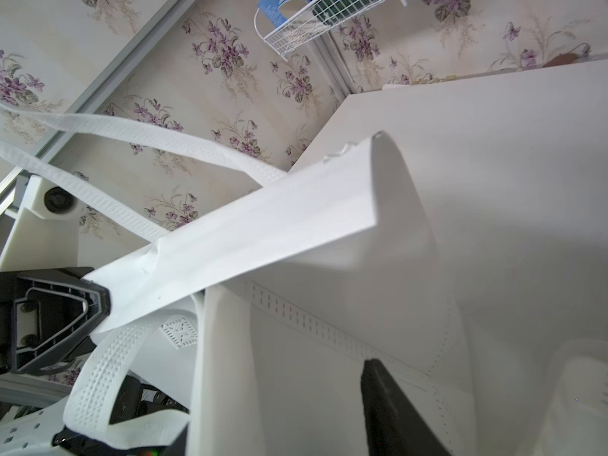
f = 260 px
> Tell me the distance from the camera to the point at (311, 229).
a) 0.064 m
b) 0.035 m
a) 0.064 m
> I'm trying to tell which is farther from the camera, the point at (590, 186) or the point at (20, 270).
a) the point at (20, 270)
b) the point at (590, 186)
b) the point at (590, 186)
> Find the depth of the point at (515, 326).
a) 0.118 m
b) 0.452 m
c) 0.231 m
c) 0.231 m
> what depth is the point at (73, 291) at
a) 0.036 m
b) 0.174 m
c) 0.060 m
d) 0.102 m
b) 0.174 m
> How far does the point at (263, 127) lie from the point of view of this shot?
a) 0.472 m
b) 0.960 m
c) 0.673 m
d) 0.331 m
c) 0.673 m
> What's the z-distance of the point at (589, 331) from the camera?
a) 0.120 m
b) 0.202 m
b) 0.202 m
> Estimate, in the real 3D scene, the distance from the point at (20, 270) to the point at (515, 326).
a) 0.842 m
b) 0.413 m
b) 0.413 m
